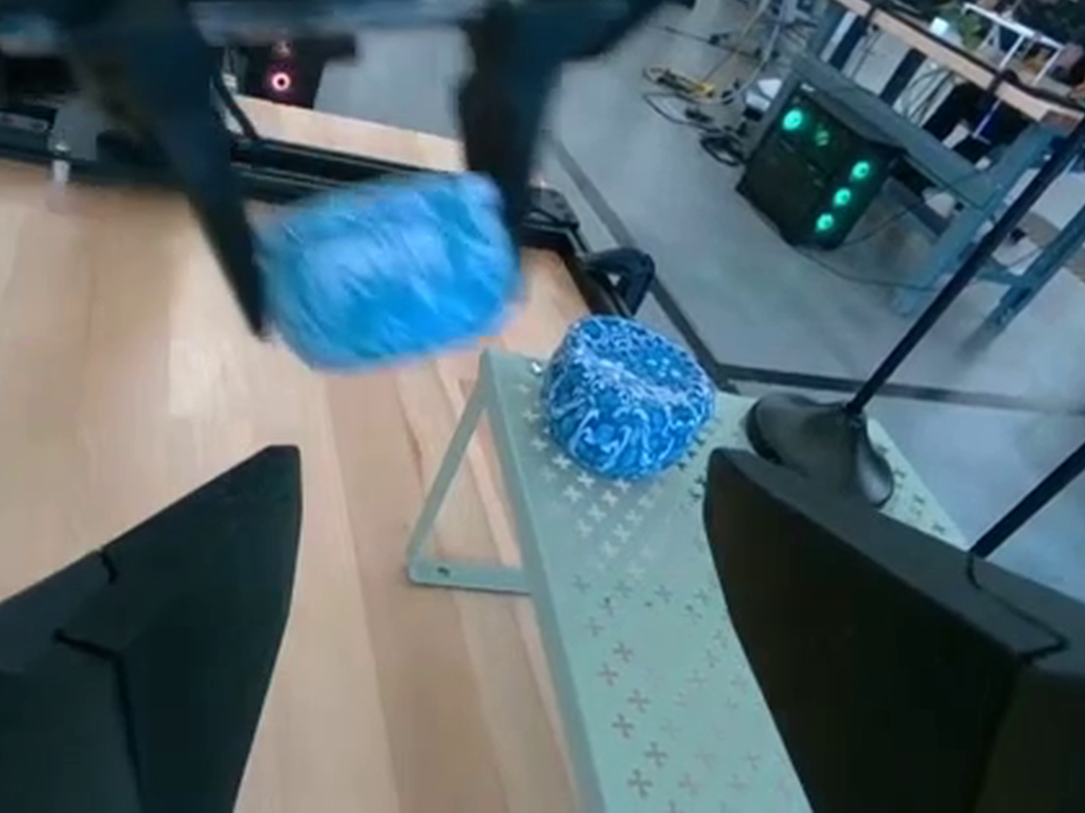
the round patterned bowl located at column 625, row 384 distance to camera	30 cm
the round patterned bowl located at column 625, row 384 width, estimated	6 cm
